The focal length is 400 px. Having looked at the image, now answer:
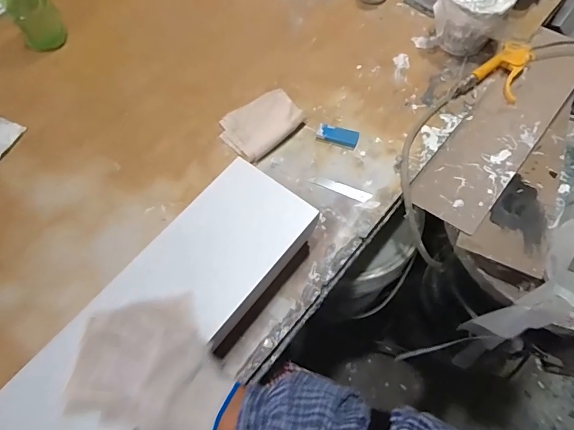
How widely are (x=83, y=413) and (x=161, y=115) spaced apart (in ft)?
1.607

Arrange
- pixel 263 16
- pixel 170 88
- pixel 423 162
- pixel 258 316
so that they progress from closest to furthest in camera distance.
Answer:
pixel 258 316, pixel 423 162, pixel 170 88, pixel 263 16

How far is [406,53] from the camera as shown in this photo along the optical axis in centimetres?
76.8

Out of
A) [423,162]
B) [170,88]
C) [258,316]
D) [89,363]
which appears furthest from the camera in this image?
[170,88]

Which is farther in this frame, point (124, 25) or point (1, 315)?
point (124, 25)

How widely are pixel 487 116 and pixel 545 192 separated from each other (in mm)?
162

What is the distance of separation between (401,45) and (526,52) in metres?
0.221

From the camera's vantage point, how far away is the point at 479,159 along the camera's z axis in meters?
0.652

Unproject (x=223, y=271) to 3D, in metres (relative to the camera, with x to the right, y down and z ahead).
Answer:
(-0.079, 0.071, 0.493)

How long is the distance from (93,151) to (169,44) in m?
0.261

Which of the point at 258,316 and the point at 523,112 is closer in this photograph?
the point at 258,316

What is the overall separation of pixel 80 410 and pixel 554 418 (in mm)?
1360

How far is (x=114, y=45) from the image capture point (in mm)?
773

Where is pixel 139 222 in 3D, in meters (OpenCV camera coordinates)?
(-0.232, 0.012, 0.624)

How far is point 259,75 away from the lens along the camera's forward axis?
76.0 cm

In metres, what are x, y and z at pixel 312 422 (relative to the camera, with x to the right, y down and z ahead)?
(0.022, 0.184, 0.351)

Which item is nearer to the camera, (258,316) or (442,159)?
(258,316)

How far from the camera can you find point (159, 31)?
2.543 feet

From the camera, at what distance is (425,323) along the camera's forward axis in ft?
3.122

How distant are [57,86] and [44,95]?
0.029 meters

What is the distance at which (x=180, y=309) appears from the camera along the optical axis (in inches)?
18.44

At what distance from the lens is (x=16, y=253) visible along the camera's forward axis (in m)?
0.601

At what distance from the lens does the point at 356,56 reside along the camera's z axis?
0.771 metres
